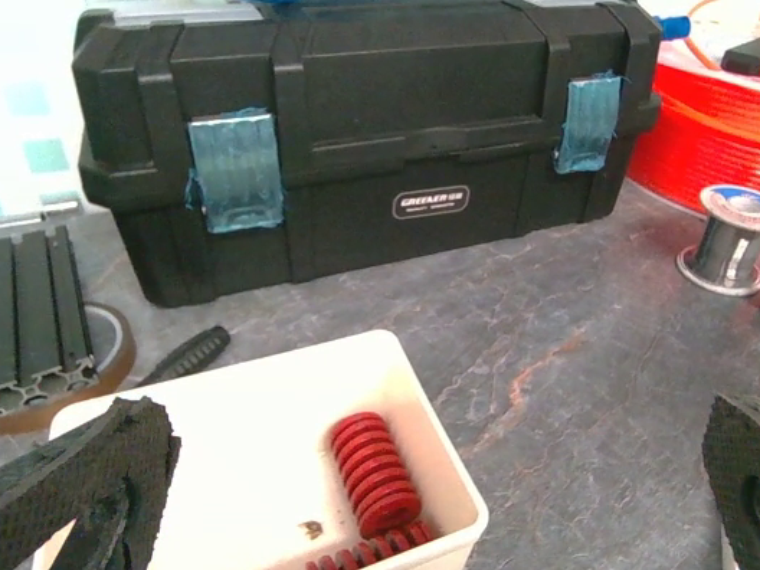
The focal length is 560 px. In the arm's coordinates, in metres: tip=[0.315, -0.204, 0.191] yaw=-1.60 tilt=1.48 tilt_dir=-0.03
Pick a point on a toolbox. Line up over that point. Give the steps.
Toolbox: pixel (362, 121)
Going straight down, the gripper lands: below the picture
Gap right in the picture ~ -0.053 m
Gap up in the picture ~ 0.285 m
Picture right, in the arm's axes = (cos(yaw), sin(yaw)) = (cos(-1.60), sin(-1.60)) = (-0.029, -1.000)
Picture up, in the arm's axes = (-sin(yaw), cos(yaw)) = (1.000, -0.029)
Move = gap right * picture right + gap up * picture up = -0.053 * (-0.029, -1.000) + 0.285 * (1.000, -0.029) = (0.287, 0.045) m
New position = tip + move = (0.315, -0.204) + (0.287, 0.045) = (0.602, -0.159) m
Length of the move = sqrt(0.287**2 + 0.045**2) = 0.291 m
Already lined up (within 0.02 m)? 0.291 >= 0.02, so no
